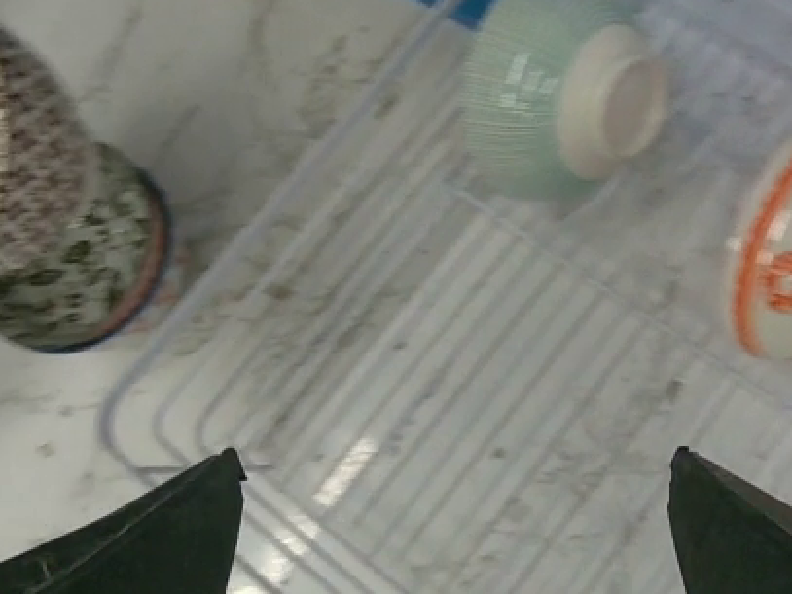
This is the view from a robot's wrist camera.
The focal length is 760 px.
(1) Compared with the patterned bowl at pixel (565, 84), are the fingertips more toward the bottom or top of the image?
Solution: bottom
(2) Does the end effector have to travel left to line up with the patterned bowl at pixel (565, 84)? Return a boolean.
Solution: false
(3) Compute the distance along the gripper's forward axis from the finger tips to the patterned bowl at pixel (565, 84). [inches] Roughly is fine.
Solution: 9 in
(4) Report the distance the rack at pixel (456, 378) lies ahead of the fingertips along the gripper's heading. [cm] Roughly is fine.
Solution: 20 cm
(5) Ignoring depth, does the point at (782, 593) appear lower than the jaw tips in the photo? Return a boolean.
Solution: true
